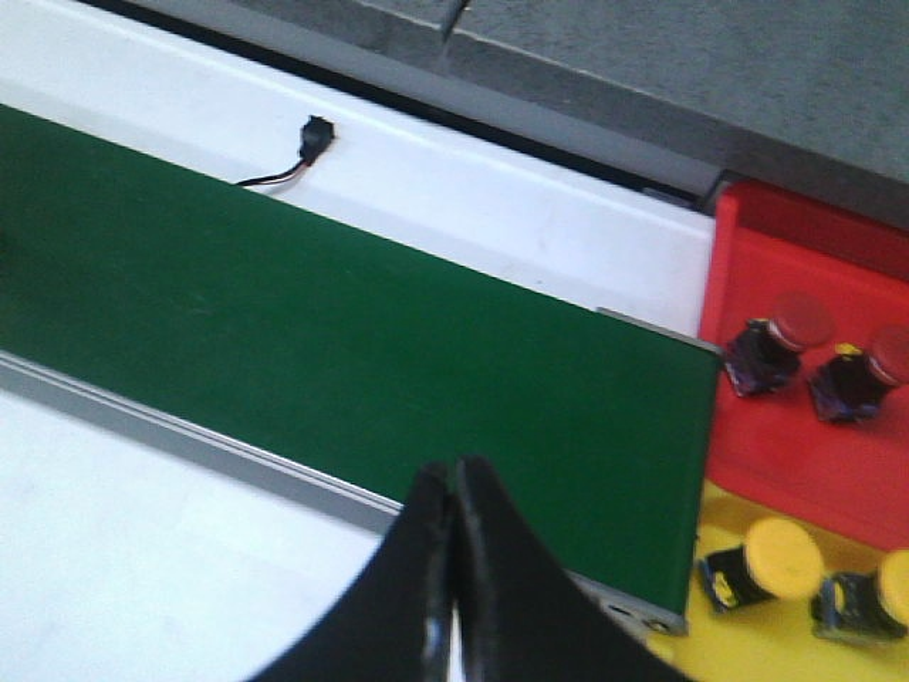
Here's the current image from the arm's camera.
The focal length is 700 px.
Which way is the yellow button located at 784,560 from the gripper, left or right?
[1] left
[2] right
[2] right
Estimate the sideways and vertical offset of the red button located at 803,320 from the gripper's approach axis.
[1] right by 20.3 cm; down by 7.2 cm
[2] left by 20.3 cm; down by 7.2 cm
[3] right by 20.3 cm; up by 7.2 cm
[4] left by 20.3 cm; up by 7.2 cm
[1] right by 20.3 cm; down by 7.2 cm
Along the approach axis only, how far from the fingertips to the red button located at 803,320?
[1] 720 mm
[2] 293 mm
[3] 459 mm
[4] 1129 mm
[2] 293 mm
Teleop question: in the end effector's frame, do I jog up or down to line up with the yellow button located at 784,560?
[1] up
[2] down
[2] down
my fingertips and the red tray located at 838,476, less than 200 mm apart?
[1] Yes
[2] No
[2] No
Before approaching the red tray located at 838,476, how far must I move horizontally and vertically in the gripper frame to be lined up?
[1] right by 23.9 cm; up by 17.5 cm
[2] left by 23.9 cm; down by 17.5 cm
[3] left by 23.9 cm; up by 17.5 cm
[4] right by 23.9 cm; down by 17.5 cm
[4] right by 23.9 cm; down by 17.5 cm
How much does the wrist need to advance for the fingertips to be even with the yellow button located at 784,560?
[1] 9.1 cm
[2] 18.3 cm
[2] 18.3 cm
